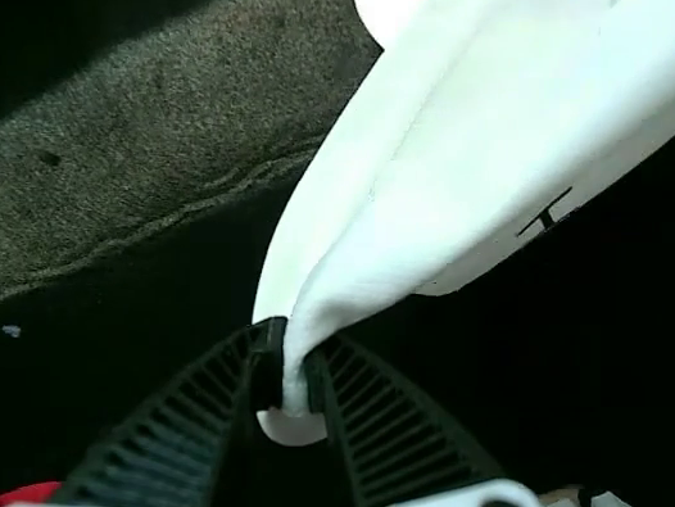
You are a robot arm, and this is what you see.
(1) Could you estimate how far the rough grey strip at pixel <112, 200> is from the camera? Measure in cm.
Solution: 32.8 cm from the camera.
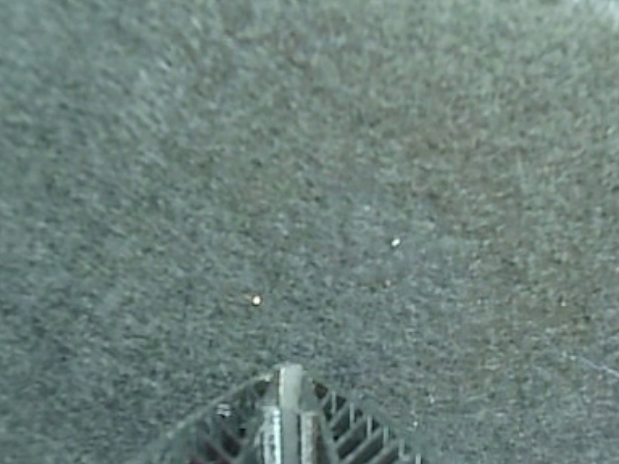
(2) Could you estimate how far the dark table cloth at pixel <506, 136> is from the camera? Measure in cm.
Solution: 14.4 cm from the camera.
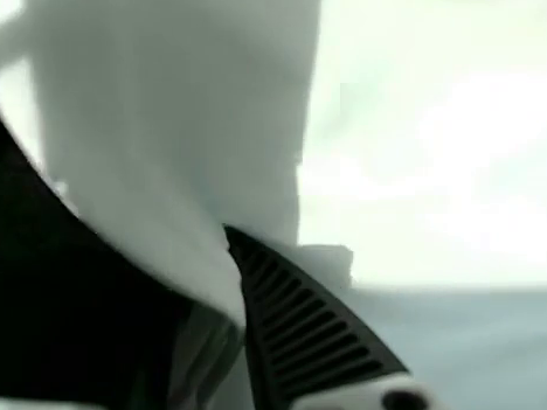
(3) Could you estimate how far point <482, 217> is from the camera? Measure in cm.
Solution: 18.0 cm from the camera.
